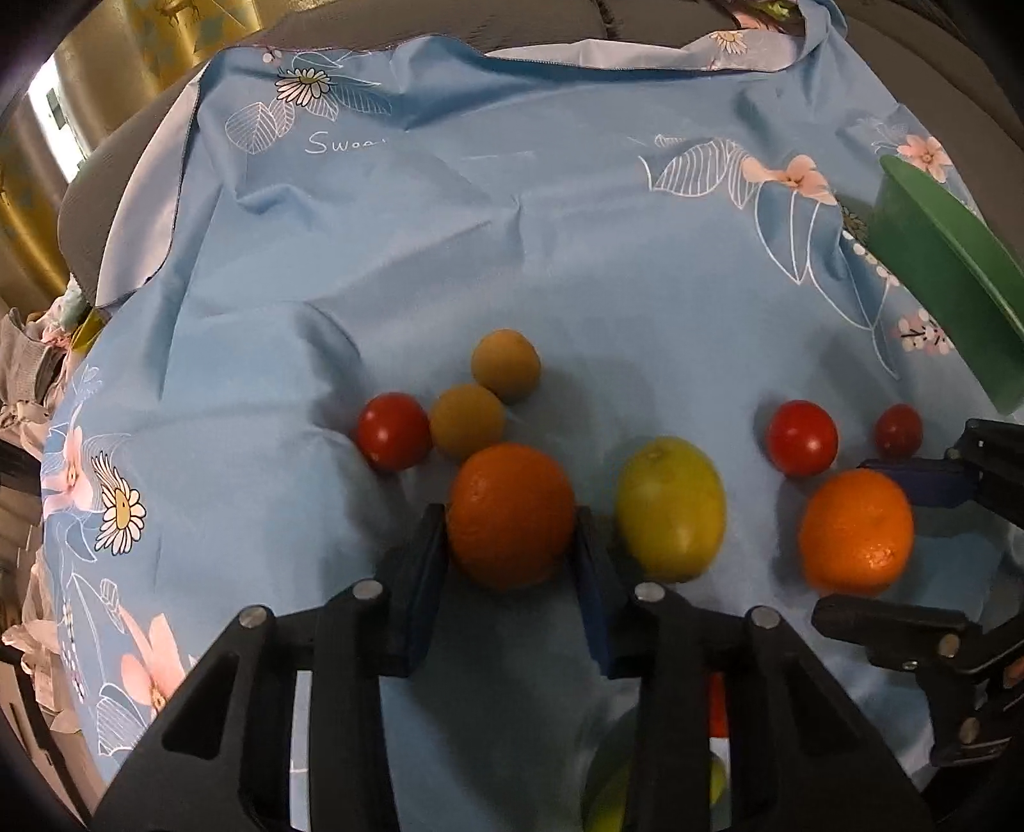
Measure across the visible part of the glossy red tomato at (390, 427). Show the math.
True span ≈ 2.7 cm
Opposite edges: (375, 397), (410, 467)
Span in the image = √((410 − 375)² + (467 − 397)²) = 78 px
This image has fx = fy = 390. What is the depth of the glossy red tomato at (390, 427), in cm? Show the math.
Depth = focal length × true span ÷ span in the image = 390 × 2.7 ÷ 78 = 13.5 cm
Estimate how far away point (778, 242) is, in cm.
17.8
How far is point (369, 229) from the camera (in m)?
0.172
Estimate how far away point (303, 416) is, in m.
0.119
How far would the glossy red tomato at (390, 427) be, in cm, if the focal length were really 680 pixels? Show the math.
Depth = focal length × true span ÷ span in the image = 680 × 2.7 ÷ 78 = 23.5 cm
